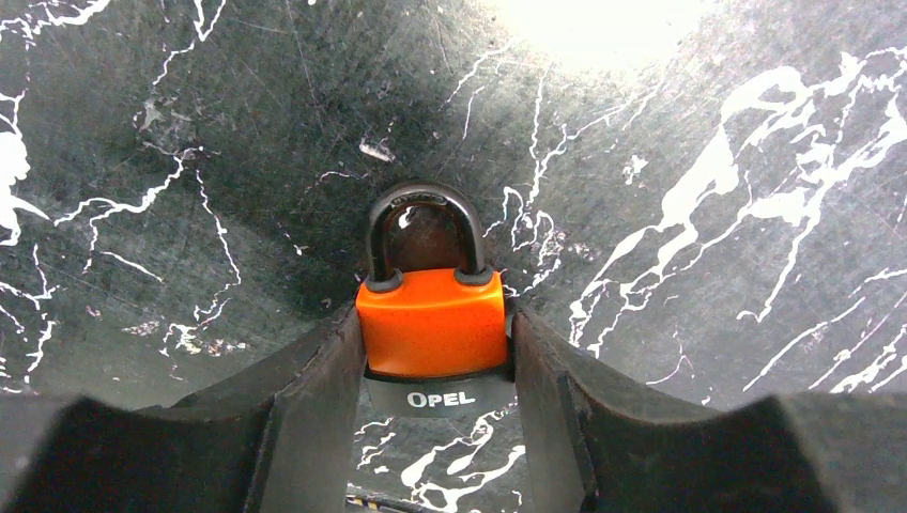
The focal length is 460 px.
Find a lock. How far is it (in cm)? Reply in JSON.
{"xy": [439, 369], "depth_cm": 13.2}
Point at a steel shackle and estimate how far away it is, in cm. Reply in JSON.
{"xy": [417, 192], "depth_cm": 12.2}
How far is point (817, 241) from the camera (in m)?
0.148
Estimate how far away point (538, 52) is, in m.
0.111
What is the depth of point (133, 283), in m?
0.137
